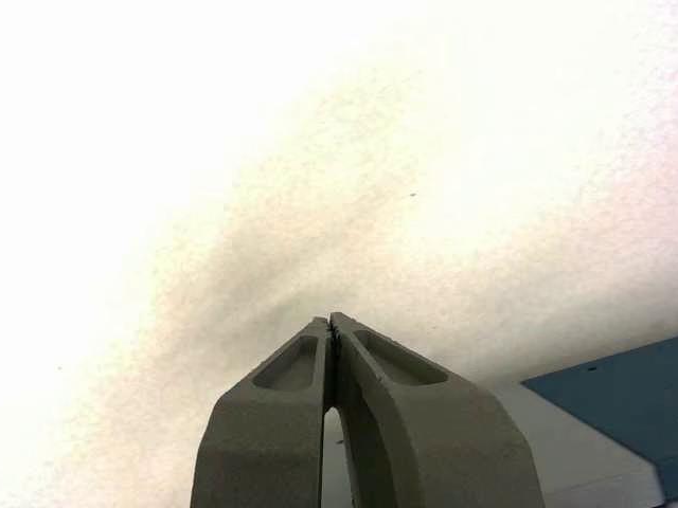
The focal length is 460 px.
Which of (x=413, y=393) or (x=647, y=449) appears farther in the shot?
(x=647, y=449)

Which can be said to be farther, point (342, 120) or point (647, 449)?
point (342, 120)

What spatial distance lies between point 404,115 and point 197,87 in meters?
0.093

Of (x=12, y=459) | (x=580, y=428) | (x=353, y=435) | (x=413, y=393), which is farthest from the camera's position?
(x=12, y=459)

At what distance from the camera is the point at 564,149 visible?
0.678 ft

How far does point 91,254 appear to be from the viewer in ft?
0.648

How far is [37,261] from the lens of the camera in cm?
19.6

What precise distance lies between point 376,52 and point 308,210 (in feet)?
0.250

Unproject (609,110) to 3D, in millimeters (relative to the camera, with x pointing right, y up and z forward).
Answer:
(116, 62, 208)

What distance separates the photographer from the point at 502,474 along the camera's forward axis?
0.234 ft

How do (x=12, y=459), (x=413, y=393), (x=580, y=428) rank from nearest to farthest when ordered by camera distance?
1. (x=413, y=393)
2. (x=580, y=428)
3. (x=12, y=459)

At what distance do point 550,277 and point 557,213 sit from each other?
28mm

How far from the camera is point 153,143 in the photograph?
200 mm

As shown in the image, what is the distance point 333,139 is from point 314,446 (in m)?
0.155

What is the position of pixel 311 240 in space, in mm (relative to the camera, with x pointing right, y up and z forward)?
(-12, 6, 201)

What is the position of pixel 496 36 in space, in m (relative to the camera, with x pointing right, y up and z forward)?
(0.068, 0.096, 0.207)

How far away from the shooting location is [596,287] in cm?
20.6

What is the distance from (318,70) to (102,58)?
99mm

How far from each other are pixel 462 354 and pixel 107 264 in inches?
6.35

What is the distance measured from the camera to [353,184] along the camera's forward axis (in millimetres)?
203

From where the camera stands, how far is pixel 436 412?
80mm

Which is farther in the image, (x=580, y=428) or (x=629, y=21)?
(x=629, y=21)

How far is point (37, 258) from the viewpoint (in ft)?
0.644
